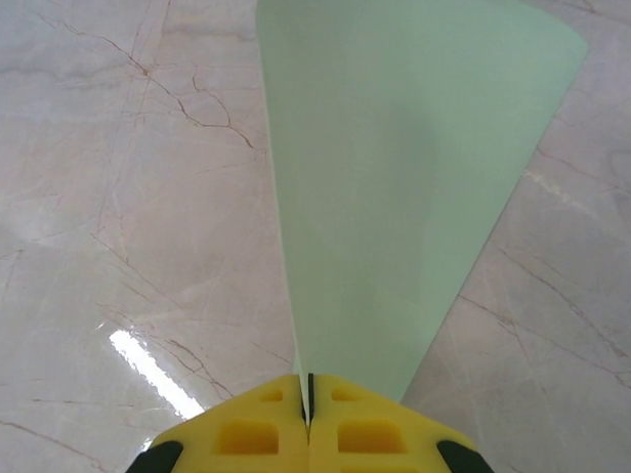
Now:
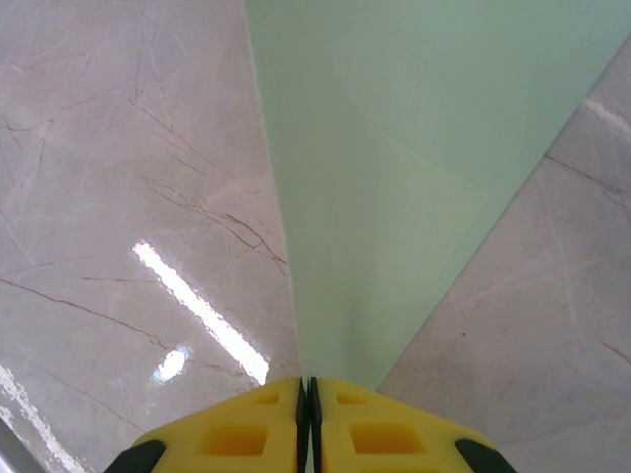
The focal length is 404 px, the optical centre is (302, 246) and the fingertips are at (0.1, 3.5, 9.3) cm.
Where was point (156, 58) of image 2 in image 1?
[118, 199]
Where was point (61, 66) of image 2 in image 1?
[36, 203]
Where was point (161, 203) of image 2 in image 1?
[113, 328]
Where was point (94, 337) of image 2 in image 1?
[37, 461]
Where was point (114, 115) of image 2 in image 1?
[77, 247]
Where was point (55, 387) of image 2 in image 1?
out of view
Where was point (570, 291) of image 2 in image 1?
[477, 416]
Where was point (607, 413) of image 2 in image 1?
out of view
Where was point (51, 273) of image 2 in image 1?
[2, 395]
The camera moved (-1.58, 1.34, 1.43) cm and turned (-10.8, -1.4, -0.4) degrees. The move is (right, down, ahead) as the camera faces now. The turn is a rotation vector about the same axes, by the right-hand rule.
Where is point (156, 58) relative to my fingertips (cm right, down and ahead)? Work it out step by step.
In image 1: (118, 199)
Lens distortion: small
With the camera's turn undone = (118, 199) rotated by (10.8, 1.4, 0.4) degrees = (123, 119)
Disparity in y = 119 - 58 = 61 px
Pixels from centre = 119 - 246 = -127 px
Depth = (focal length * move down - pixels from centre * move ahead) / disparity = (404 * 1.34 - (-127) * 1.43) / 61 = (541.36 - (-181.61)) / 61 = 722.97 / 61 = 11.9 cm
Right of the camera = (x - centre x) * depth / focal length = (156 - 302) * 11.9 / 404 = -4.3 cm
Down from the camera = (y - centre y) * depth / focal length = (58 - 246) * 11.9 / 404 = -5.5 cm
From the fingertips = (right, down, depth) - fingertips = (-4.3, -5.5, 11.9) - (0.1, 3.5, 9.3) = (-4.4, -9.0, 2.6) cm
Between the fingers? no
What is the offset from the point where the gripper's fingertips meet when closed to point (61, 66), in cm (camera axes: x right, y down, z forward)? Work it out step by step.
In image 1: (36, 203)
Lens distortion: small
With the camera's turn undone = (36, 203) rotated by (10.8, 1.4, 0.4) degrees = (41, 123)
Disparity in y = 123 - 66 = 57 px
Pixels from centre = 123 - 246 = -123 px
Depth = (focal length * move down - pixels from centre * move ahead) / disparity = (404 * 1.34 - (-123) * 1.43) / 57 = (541.36 - (-175.89)) / 57 = 717.25 / 57 = 12.6 cm
Right of the camera = (x - centre x) * depth / focal length = (61 - 302) * 12.6 / 404 = -7.5 cm
Down from the camera = (y - centre y) * depth / focal length = (66 - 246) * 12.6 / 404 = -5.6 cm
From the fingertips = (right, down, depth) - fingertips = (-7.5, -5.6, 12.6) - (0.1, 3.5, 9.3) = (-7.6, -9.1, 3.3) cm
Between the fingers? no
